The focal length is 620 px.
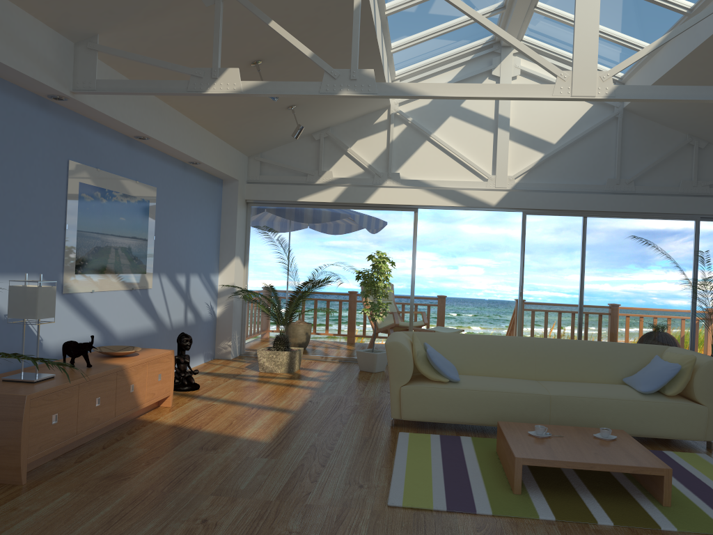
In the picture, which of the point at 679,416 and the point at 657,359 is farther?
the point at 657,359

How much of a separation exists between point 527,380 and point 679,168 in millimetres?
4043

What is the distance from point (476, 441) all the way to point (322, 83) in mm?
2612

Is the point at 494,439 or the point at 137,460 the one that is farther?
the point at 494,439

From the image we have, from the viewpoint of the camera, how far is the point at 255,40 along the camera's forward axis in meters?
4.79

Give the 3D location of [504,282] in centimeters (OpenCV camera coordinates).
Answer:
(336, 34, 1401)

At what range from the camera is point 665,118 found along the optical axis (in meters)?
7.18

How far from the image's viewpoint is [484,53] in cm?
760

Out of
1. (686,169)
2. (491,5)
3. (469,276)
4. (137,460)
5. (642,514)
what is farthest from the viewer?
(469,276)

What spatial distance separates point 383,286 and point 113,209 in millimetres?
3102

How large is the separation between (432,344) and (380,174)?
10.1ft

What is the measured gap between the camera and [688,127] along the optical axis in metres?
7.15

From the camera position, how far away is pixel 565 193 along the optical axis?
7439 millimetres

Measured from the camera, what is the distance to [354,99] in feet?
23.2

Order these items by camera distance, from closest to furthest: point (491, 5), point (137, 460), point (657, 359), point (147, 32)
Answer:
1. point (137, 460)
2. point (147, 32)
3. point (657, 359)
4. point (491, 5)

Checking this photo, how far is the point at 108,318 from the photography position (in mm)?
4972

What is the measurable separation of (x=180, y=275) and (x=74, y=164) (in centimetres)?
218

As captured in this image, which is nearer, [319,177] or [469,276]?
[319,177]

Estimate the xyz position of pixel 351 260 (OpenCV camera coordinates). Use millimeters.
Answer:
(-66, -93, 7843)

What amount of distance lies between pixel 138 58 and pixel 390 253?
441cm

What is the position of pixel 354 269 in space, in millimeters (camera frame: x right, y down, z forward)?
(-22, 31, 7836)

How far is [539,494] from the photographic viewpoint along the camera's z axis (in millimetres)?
3305

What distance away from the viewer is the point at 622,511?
3108mm
